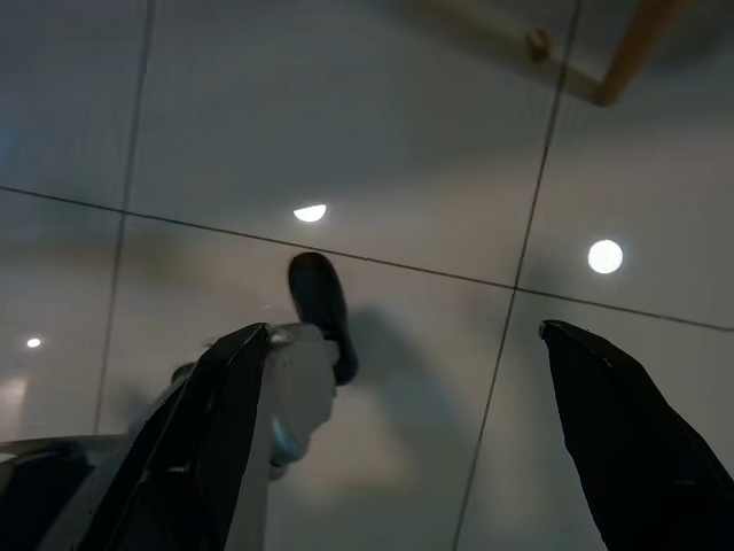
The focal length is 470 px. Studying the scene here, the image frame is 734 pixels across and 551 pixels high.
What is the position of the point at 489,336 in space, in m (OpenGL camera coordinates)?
(0.160, -0.086, -0.602)

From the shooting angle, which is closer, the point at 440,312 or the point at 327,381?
the point at 327,381

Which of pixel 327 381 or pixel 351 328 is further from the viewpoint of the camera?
pixel 351 328

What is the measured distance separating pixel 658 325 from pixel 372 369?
1.190 ft

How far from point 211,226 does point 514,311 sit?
1.394 feet

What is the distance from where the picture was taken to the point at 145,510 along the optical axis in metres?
0.06

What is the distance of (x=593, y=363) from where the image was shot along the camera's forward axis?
90 mm

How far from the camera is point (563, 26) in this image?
0.59 meters

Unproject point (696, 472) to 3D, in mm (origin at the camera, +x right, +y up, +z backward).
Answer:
(48, -29, -67)

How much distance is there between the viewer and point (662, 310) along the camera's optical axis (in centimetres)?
56.9

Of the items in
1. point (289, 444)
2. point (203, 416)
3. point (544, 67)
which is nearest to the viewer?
point (203, 416)

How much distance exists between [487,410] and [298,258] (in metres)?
0.32

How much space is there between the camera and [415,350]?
2.020 feet

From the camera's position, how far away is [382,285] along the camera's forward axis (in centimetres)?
61.9

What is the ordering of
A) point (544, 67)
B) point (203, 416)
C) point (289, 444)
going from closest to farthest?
1. point (203, 416)
2. point (289, 444)
3. point (544, 67)

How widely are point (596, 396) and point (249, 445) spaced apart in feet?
0.24

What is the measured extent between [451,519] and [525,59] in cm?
61.6

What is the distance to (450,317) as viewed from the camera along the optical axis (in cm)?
60.9

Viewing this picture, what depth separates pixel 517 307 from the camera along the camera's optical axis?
599mm

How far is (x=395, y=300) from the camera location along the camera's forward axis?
618 millimetres

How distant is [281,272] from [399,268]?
160 millimetres

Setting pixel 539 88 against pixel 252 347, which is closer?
pixel 252 347

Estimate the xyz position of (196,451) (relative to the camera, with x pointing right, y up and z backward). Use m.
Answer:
(-0.026, -0.028, -0.070)
